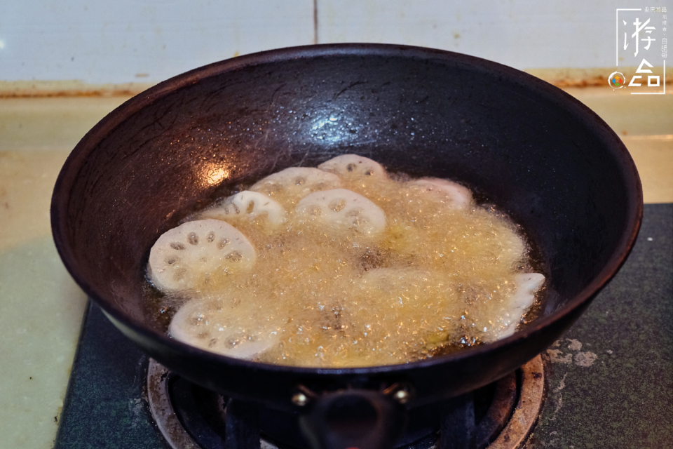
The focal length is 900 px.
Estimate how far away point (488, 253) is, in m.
0.562
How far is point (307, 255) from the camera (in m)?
0.560
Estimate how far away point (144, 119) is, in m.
0.562
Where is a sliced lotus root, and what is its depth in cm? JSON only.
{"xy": [221, 329], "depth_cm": 50.4}
